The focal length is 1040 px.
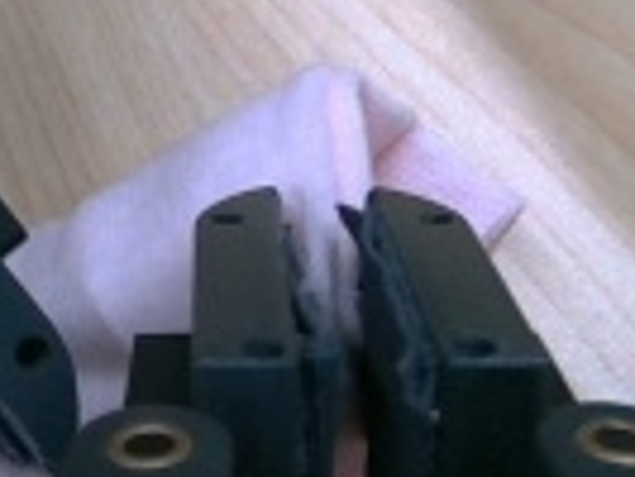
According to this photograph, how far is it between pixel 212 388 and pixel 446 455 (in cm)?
1.5

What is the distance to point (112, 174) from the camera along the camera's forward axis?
14.7 centimetres

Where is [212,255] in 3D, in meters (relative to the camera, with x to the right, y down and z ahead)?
(-0.008, 0.001, 0.080)

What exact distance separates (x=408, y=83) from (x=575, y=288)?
0.130 feet

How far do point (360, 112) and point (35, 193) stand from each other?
2.35 inches

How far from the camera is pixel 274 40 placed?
0.160 m

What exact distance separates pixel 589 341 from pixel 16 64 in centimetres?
9.3

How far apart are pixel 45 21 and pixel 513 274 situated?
8.2 cm

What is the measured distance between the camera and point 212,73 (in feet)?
0.512

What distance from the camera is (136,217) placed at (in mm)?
100

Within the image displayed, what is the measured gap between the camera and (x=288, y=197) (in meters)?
0.099

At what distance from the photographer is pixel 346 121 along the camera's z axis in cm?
10.3

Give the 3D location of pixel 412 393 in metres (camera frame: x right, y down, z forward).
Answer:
(0.006, 0.010, 0.068)

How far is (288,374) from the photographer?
0.064 m

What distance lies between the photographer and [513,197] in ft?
0.464

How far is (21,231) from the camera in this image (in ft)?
0.313

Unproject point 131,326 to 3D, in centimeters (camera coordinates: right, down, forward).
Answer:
(-1.8, 0.8, 9.7)

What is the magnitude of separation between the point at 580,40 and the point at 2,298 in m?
0.103
